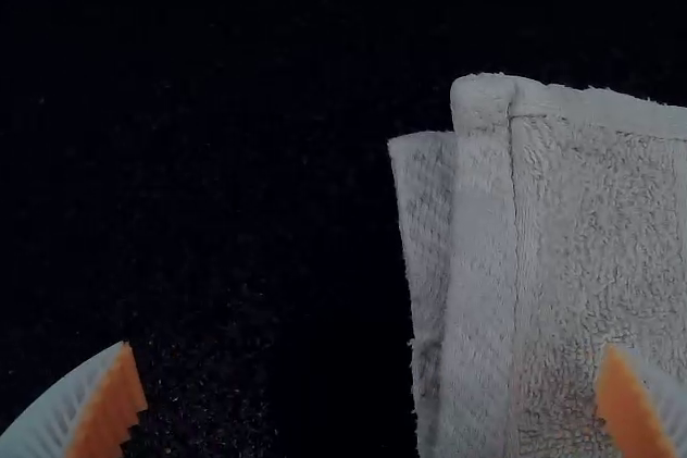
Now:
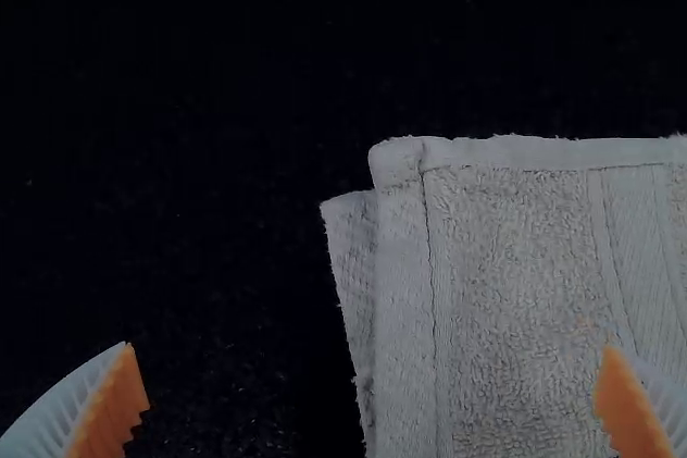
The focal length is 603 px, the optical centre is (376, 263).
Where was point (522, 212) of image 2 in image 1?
[608, 177]
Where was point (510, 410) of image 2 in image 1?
[580, 399]
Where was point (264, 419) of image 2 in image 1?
[292, 381]
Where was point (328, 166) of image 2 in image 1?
[383, 102]
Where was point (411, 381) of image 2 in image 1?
[484, 362]
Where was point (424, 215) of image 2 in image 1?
[507, 170]
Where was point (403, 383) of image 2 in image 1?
[475, 364]
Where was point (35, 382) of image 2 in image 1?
[31, 324]
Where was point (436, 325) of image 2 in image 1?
[515, 299]
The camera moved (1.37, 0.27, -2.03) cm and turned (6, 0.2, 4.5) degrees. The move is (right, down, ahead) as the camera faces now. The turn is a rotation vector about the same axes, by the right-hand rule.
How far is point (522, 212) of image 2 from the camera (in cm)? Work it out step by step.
Same point in image 1: (608, 177)
Lens distortion: too large to triangulate
Depth ≈ 14.3 cm
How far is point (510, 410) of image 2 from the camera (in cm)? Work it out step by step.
Same point in image 1: (580, 399)
Lens distortion: too large to triangulate
Depth ≈ 13.0 cm
